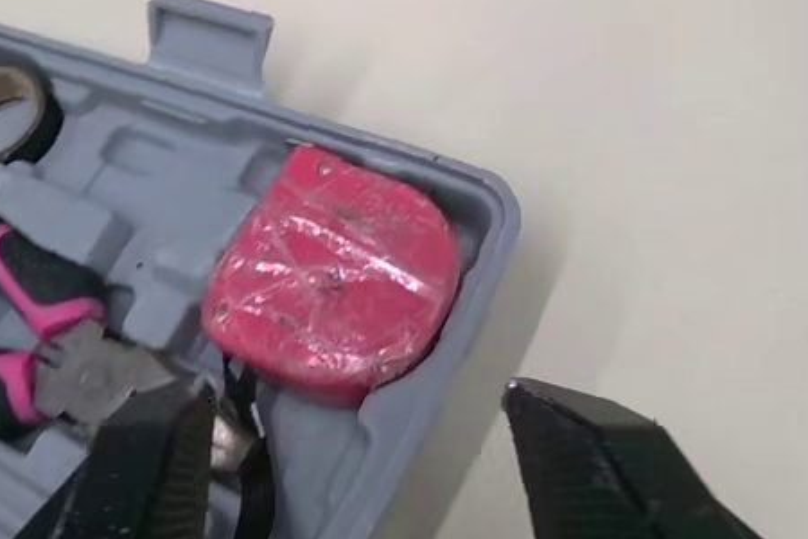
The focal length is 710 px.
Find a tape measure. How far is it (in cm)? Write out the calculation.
Pixel: (334, 272)
Opposite edges: (284, 383), (391, 178)
Apparent size = √((391 − 284)² + (383 − 178)²) = 231 px
Actual size ≈ 5.9 cm
Distance = focal length × actual size / apparent size = 710 × 5.9 / 231 = 18.1 cm
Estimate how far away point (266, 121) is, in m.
0.20
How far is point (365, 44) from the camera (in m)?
0.22
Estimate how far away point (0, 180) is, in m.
0.21
